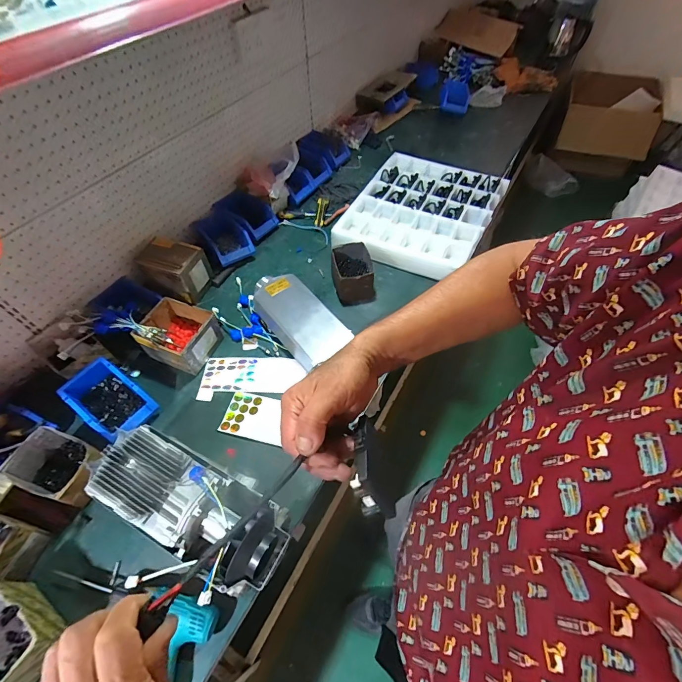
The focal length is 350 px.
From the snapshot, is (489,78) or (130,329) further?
(489,78)

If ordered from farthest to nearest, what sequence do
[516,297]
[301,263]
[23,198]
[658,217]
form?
1. [301,263]
2. [23,198]
3. [516,297]
4. [658,217]

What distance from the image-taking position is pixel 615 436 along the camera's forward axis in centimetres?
18.7

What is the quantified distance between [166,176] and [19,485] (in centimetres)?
78.3

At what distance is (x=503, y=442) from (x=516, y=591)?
100 millimetres

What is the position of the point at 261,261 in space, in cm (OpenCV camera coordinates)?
(-25.8, -25.8, 112.6)

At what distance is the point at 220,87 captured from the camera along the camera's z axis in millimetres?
961

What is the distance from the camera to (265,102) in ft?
3.688

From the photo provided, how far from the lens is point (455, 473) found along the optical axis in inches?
13.64

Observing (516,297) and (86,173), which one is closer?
(516,297)

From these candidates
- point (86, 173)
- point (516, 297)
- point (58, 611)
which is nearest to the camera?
point (516, 297)

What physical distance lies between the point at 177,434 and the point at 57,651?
1.858ft

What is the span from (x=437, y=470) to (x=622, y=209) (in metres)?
1.508

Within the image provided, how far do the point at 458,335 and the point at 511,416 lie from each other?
0.407 feet

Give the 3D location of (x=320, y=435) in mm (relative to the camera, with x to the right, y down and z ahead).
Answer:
(-18, 82, 303)

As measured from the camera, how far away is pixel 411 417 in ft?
5.163

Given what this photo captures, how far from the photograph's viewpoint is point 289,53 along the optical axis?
1.092 m

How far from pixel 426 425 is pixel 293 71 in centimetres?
145.1

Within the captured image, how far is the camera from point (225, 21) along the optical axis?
85.8cm

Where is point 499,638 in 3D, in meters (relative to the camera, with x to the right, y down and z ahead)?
(0.100, 0.188, 0.220)

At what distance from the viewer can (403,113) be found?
1.652m

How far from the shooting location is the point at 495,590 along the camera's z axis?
0.767ft

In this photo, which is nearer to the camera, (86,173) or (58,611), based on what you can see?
(58,611)
